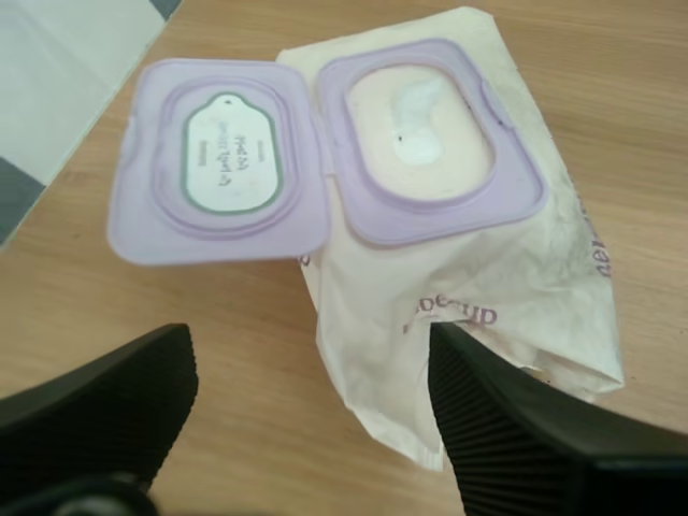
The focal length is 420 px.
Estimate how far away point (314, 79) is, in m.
0.190
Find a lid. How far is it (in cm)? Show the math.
Location: (220, 180)
Endpoints: (118, 167), (518, 136)
Span in pixels = √((518 - 118)² + (167 - 136)²) = 401 px
Physical span ≈ 14.6 cm
Distance = focal length · physical span / span in pixels = 420 · 14.6 / 401 = 15.3 cm
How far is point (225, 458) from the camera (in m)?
0.183
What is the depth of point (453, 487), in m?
0.177
